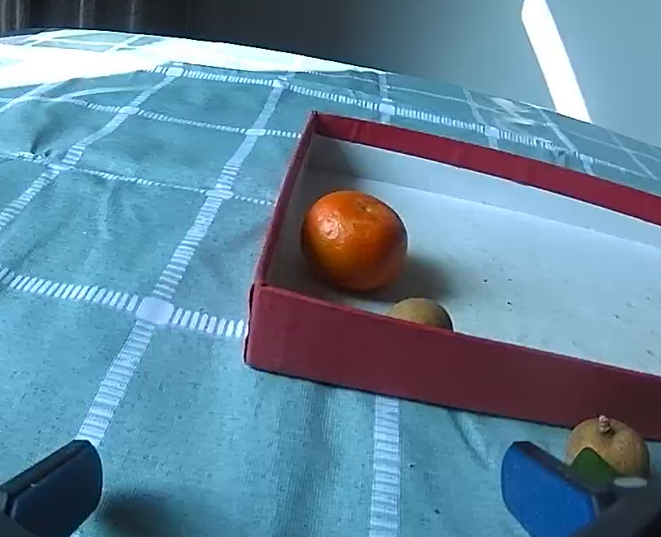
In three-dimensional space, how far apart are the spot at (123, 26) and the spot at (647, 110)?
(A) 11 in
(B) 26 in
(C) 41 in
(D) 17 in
(C) 41 in
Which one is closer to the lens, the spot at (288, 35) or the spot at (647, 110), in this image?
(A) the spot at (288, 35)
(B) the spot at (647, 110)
(B) the spot at (647, 110)
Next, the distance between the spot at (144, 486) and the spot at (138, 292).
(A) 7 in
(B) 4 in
(B) 4 in
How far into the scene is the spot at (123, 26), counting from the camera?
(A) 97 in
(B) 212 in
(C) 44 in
(C) 44 in
